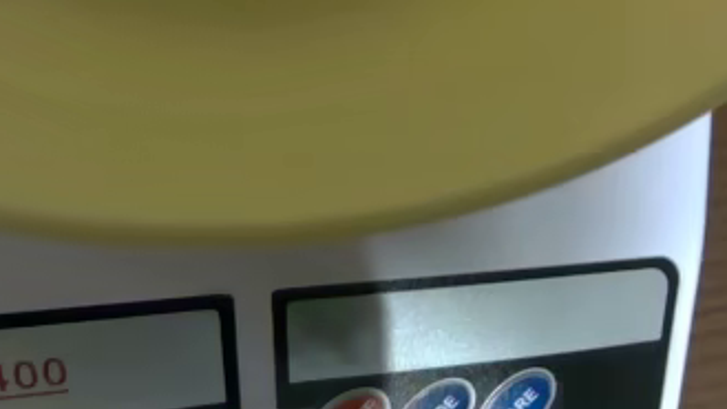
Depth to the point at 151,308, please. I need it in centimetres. It's about 9.8 cm away.
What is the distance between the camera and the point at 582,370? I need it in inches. Depth: 4.6 in.
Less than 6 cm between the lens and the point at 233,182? Yes.
